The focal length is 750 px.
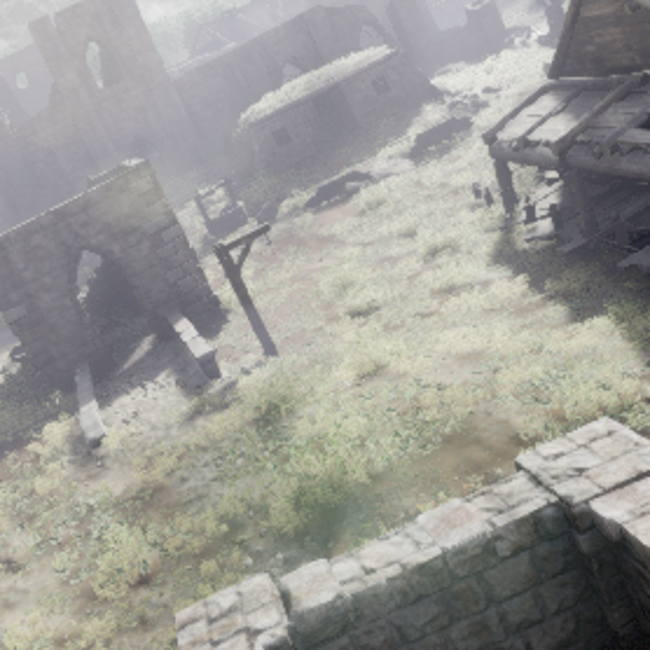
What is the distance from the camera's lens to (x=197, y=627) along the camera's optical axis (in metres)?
9.22

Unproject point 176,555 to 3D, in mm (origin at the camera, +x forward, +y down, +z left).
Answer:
(13432, 4060, 2718)

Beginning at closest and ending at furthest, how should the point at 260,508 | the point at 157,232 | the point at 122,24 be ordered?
1. the point at 260,508
2. the point at 157,232
3. the point at 122,24

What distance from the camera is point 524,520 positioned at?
9.20 meters

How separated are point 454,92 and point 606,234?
59.9 ft

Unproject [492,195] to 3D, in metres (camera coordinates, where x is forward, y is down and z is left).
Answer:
(26.90, -4.57, -5.53)

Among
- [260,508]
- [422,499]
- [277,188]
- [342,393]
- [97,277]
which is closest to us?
[422,499]

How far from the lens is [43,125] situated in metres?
39.0

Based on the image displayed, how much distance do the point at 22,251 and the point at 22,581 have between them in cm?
1037

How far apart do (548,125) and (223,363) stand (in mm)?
10889

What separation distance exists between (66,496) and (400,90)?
1090 inches

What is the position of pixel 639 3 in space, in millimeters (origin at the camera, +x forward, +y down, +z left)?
(17719, -7283, -6883)

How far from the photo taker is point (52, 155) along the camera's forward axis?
39.6 metres

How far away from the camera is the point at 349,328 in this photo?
66.3ft

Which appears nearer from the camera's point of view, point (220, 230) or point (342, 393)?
point (342, 393)

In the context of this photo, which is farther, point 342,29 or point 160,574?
point 342,29

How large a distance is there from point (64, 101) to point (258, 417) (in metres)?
30.3

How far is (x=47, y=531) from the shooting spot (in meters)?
14.9

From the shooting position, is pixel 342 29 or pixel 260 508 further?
pixel 342 29

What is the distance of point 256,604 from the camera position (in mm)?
9247

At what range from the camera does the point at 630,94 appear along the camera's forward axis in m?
19.3

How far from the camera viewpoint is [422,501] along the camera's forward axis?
510 inches

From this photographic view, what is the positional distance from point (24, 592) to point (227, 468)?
4478 mm
